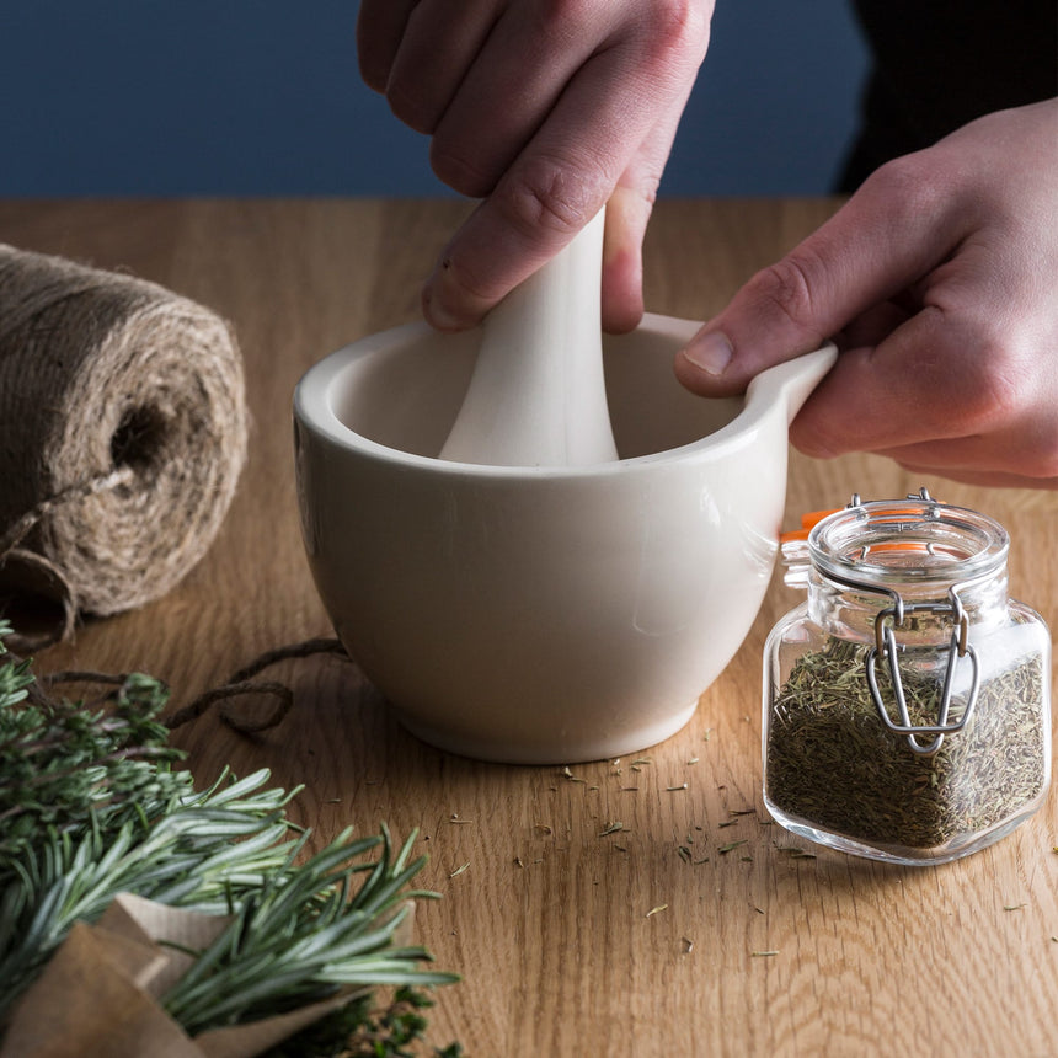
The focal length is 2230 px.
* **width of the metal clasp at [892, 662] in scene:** 0.026 meters
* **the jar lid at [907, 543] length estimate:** 0.049 meters
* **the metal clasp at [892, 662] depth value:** 0.506 meters
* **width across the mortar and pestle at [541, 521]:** 0.117 meters
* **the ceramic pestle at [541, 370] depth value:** 0.579 meters
